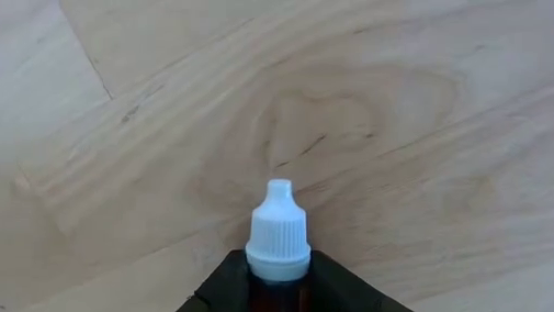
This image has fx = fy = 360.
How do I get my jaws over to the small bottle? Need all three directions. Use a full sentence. Using the gripper's own axes, the move from the fingertips to the small bottle is 2 mm left, 13 mm up and 16 mm back.
